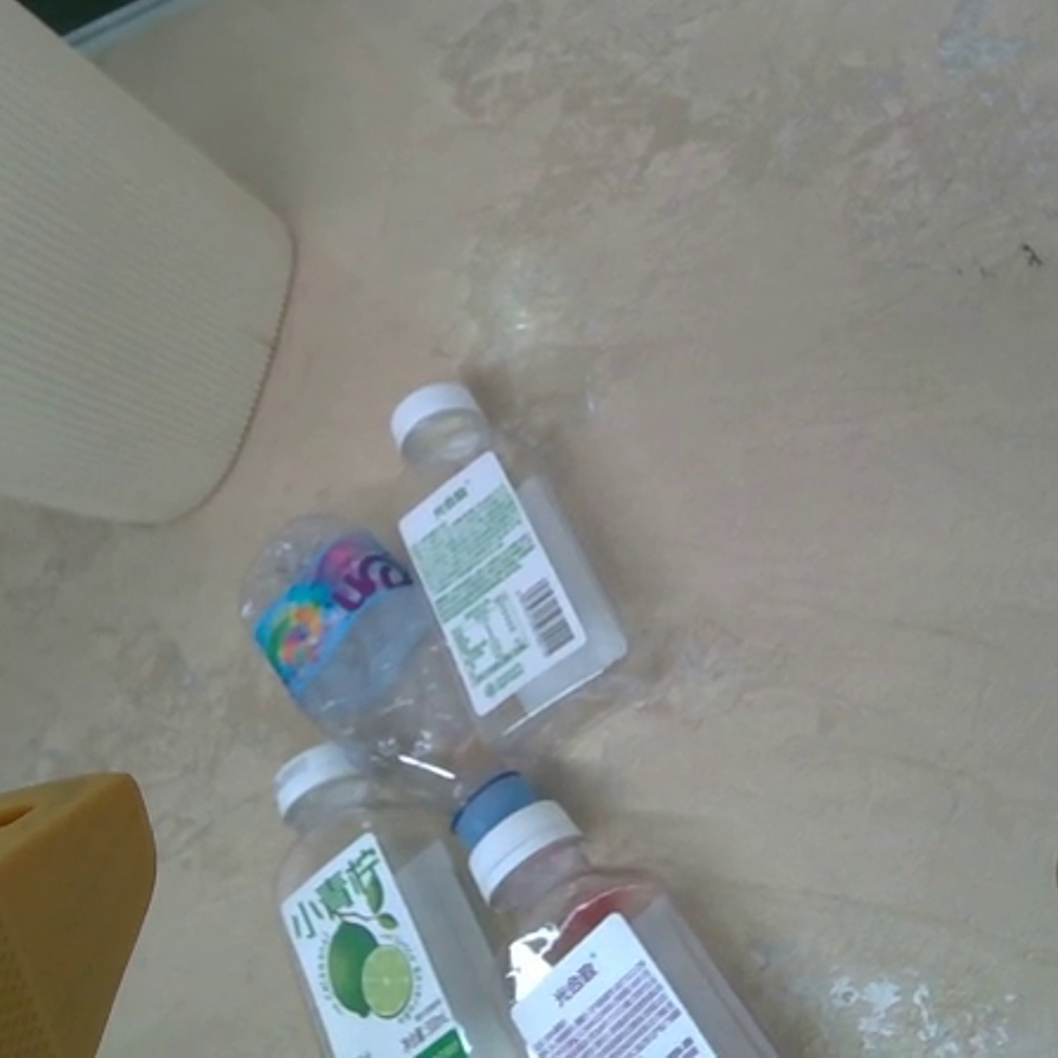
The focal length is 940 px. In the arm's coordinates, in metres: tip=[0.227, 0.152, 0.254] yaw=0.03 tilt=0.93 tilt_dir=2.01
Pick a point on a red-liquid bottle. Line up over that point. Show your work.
Red-liquid bottle: at (600, 969)
Spot straight below the gripper: (965, 830)
Gap right in the image ≈ -0.109 m
Gap up in the image ≈ -0.042 m
Image right, in the arm's axes = (cos(yaw), sin(yaw)) = (cos(0.03), sin(0.03)) = (1.000, 0.030)
Image up, in the arm's axes = (-sin(yaw), cos(yaw)) = (-0.030, 1.000)
Move = gap right × image right + gap up × image up = -0.109 × (1.000, 0.030) + (-0.042) × (-0.030, 1.000) = (-0.108, -0.045) m
New position = tip + move = (0.227, 0.152) + (-0.108, -0.045) = (0.119, 0.107) m
Distance to move = √((-0.108)² + (-0.045)²) = 0.117 m
Lined up to begin with (within 0.02 m)? 0.117 ≥ 0.02, so no
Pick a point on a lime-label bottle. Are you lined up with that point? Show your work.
Lime-label bottle: at (363, 947)
Spot straight below the gripper: (965, 830)
Gap right in the image ≈ -0.207 m
Gap up in the image ≈ -0.041 m
Image right, in the arm's axes = (cos(yaw), sin(yaw)) = (cos(0.03), sin(0.03)) = (1.000, 0.030)
Image up, in the arm's axes = (-sin(yaw), cos(yaw)) = (-0.030, 1.000)
Move = gap right × image right + gap up × image up = -0.207 × (1.000, 0.030) + (-0.041) × (-0.030, 1.000) = (-0.206, -0.047) m
New position = tip + move = (0.227, 0.152) + (-0.206, -0.047) = (0.021, 0.105) m
Distance to move = √((-0.206)² + (-0.047)²) = 0.211 m
Lined up (within 0.02 m)? 0.211 ≥ 0.02, so no
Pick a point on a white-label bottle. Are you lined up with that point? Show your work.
White-label bottle: at (502, 578)
Spot straight below the gripper: (965, 830)
Gap right in the image ≈ -0.150 m
Gap up in the image ≈ 0.091 m
Image right, in the arm's axes = (cos(yaw), sin(yaw)) = (cos(0.03), sin(0.03)) = (1.000, 0.030)
Image up, in the arm's axes = (-sin(yaw), cos(yaw)) = (-0.030, 1.000)
Move = gap right × image right + gap up × image up = -0.150 × (1.000, 0.030) + 0.091 × (-0.030, 1.000) = (-0.153, 0.086) m
New position = tip + move = (0.227, 0.152) + (-0.153, 0.086) = (0.074, 0.238) m
Distance to move = √((-0.153)² + 0.086²) = 0.176 m
Lined up (within 0.02 m)? 0.176 ≥ 0.02, so no
